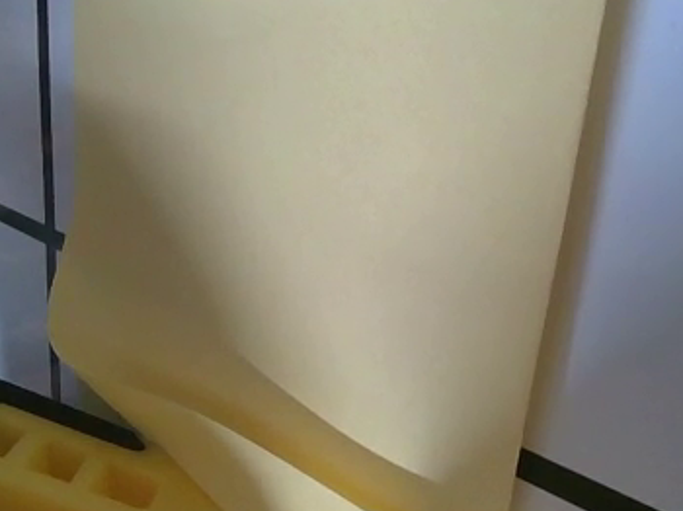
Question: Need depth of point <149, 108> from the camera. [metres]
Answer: 0.127 m, roughly.

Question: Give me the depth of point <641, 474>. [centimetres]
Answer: Point <641, 474> sits about 7.9 cm away.

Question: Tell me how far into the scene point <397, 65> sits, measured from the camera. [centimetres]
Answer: It's 9.2 cm away.

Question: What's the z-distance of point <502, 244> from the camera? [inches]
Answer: I'd estimate 3.4 in.

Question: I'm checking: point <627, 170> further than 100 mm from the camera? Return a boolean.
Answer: False

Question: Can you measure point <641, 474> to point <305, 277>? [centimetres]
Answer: They're about 5.1 cm apart.

